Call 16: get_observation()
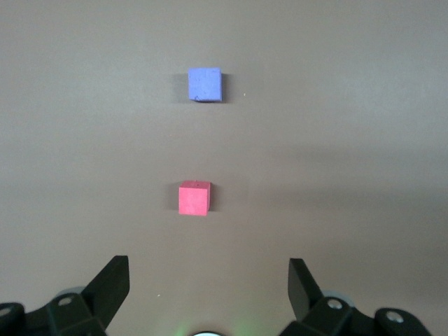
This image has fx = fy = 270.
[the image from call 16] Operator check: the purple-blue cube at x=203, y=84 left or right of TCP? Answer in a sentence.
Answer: The answer is left.
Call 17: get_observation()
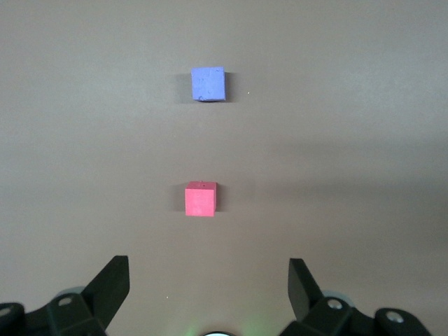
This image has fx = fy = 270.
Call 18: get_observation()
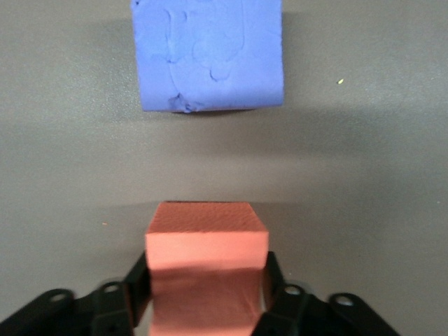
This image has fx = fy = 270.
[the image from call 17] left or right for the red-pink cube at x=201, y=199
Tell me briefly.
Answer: Going by the photo, left.
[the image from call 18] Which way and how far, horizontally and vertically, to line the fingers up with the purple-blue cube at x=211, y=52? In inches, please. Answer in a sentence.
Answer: I'd say 0.2 inches right and 4.5 inches up.
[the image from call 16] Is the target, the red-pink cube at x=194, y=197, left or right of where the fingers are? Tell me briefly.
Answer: Left.
